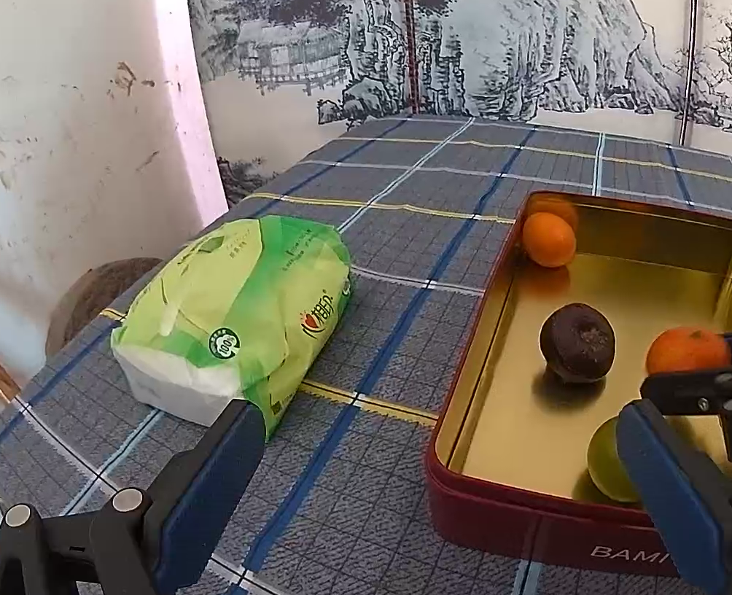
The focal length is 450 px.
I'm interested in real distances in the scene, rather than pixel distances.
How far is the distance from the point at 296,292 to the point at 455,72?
2.075 ft

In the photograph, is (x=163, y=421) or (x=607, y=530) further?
(x=163, y=421)

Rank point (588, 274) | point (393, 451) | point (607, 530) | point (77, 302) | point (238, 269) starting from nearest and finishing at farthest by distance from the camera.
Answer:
point (607, 530)
point (393, 451)
point (238, 269)
point (588, 274)
point (77, 302)

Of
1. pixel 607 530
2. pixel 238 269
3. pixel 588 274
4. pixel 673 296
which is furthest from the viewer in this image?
pixel 588 274

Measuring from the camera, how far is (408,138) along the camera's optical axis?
61.1 centimetres

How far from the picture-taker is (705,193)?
1.247 ft

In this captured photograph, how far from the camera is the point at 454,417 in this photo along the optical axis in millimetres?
167

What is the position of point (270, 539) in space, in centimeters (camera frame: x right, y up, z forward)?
(-4.4, -10.1, 16.8)

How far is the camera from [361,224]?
0.392m

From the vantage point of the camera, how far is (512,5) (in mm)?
596

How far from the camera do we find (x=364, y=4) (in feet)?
2.212

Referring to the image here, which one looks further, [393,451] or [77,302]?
[77,302]

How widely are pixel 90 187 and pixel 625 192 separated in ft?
3.054

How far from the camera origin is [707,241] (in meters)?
0.250

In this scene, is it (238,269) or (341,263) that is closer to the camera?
(238,269)

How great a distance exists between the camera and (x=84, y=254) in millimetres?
797

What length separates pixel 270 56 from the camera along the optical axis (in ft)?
2.602

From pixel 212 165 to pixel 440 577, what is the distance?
3.400ft

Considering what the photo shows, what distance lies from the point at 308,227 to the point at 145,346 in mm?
125

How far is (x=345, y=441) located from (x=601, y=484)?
118 mm

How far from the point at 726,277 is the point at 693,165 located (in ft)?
0.981

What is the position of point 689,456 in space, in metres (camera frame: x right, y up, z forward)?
(0.066, -0.035, 0.071)

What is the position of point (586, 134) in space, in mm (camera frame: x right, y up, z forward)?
(320, 242, 573)
